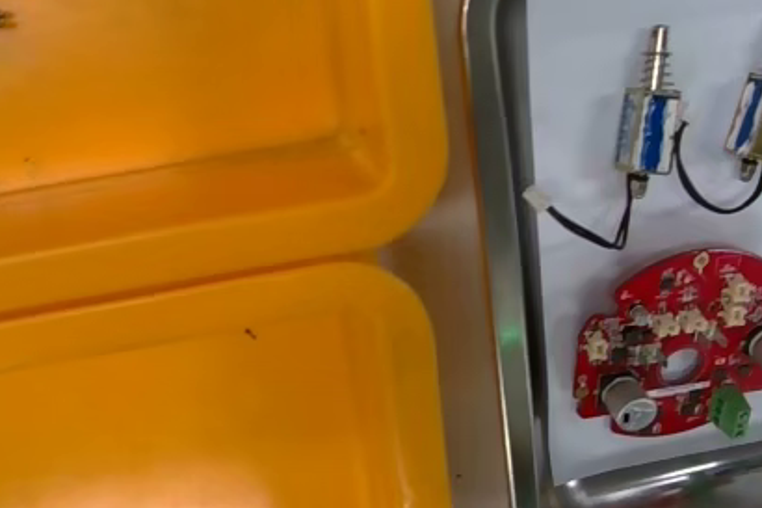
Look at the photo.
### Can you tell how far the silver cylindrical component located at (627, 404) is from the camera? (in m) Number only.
0.278

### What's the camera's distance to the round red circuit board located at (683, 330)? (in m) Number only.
0.280

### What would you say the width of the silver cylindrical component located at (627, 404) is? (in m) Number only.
0.020

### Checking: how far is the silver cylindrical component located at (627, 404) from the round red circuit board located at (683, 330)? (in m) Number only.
0.036

